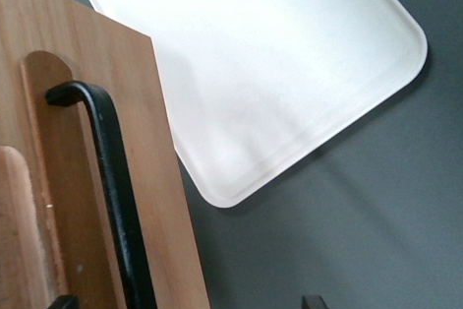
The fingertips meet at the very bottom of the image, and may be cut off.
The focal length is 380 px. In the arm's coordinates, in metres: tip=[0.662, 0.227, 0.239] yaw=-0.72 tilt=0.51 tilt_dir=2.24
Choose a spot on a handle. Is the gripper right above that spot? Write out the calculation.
Handle: at (66, 93)
Spot straight below the gripper: (326, 214)
Offset right in the image ≈ -0.054 m
Offset up in the image ≈ 0.089 m
Image right, in the arm's axes = (cos(yaw), sin(yaw)) = (cos(-0.72), sin(-0.72)) = (0.752, -0.659)
Image up, in the arm's axes = (-sin(yaw), cos(yaw)) = (0.659, 0.752)
Move = offset right * image right + offset up * image up = -0.054 * (0.752, -0.659) + 0.089 * (0.659, 0.752) = (0.018, 0.103) m
Goal = tip + move = (0.662, 0.227) + (0.018, 0.103) = (0.680, 0.330) m
Distance to move = sqrt(0.018^2 + 0.103^2) = 0.105 m
Lined up (within 0.02 m)? 0.105 >= 0.02, so no
